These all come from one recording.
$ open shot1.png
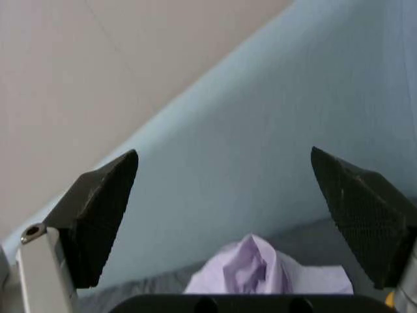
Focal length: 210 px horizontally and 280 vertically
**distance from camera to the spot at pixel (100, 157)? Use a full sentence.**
From where the picture was taken, the spot at pixel (100, 157) is about 32.7 inches away.

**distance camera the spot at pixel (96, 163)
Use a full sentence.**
Measured from the camera, the spot at pixel (96, 163) is 33.4 inches away.

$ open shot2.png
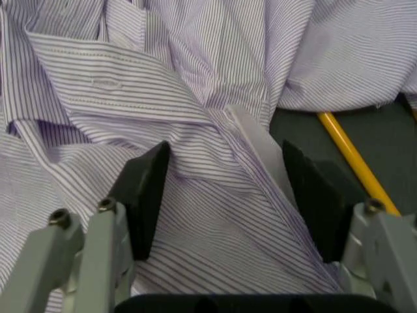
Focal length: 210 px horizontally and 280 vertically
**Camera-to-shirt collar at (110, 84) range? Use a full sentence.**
From where the picture was taken, the shirt collar at (110, 84) is about 5.9 inches away.

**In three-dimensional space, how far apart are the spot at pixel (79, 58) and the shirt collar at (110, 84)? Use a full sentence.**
The distance of the spot at pixel (79, 58) from the shirt collar at (110, 84) is about 1.1 inches.

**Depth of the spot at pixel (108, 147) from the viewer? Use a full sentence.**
Looking through the camera, the spot at pixel (108, 147) is about 5.9 inches away.

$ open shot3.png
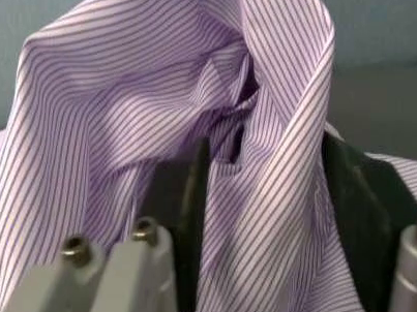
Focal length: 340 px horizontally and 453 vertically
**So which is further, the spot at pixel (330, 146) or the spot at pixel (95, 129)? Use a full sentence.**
For the spot at pixel (330, 146) versus the spot at pixel (95, 129), the deeper object is the spot at pixel (95, 129).

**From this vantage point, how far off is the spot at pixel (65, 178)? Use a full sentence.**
The estimated depth of the spot at pixel (65, 178) from the camera is 5.9 inches.

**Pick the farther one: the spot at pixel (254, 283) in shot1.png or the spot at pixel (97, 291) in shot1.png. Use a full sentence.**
Comparing the spot at pixel (97, 291) in shot1.png and the spot at pixel (254, 283) in shot1.png, the more distant object is the spot at pixel (97, 291) in shot1.png.

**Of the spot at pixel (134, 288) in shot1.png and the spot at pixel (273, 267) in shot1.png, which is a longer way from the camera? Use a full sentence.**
Between the spot at pixel (134, 288) in shot1.png and the spot at pixel (273, 267) in shot1.png, the object deeper in the scene is the spot at pixel (134, 288) in shot1.png.

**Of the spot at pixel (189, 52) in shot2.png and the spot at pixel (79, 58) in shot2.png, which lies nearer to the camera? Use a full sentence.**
Of the spot at pixel (189, 52) in shot2.png and the spot at pixel (79, 58) in shot2.png, nearest the camera position is the spot at pixel (79, 58) in shot2.png.

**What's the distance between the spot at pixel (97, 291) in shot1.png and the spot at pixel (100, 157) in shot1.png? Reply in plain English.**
Straight-line distance, the spot at pixel (97, 291) in shot1.png to the spot at pixel (100, 157) in shot1.png: 19.0 inches.

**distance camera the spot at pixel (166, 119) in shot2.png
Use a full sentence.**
Looking through the camera, the spot at pixel (166, 119) in shot2.png is about 5.8 inches away.

